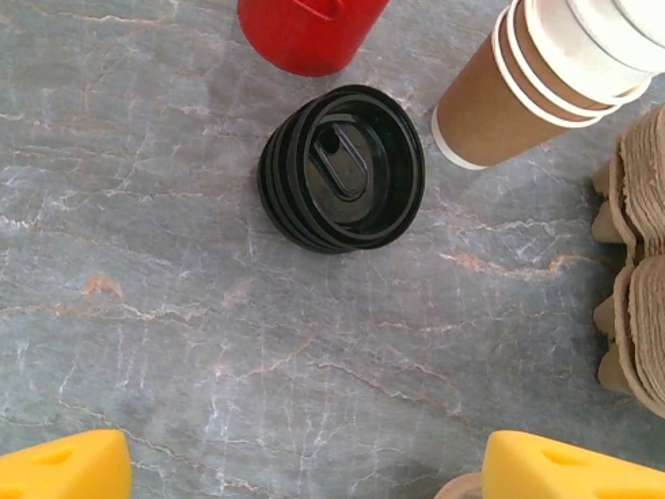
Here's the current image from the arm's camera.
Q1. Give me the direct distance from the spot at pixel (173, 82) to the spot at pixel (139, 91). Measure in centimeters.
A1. about 2 centimeters

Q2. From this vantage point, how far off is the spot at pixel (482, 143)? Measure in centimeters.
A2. about 36 centimeters

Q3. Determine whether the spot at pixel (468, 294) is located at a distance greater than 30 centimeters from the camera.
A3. yes

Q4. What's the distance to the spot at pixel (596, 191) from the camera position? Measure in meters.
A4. about 0.44 meters

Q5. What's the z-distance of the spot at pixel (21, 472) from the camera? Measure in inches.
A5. about 3 inches

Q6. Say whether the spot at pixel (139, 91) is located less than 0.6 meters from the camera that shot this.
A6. yes

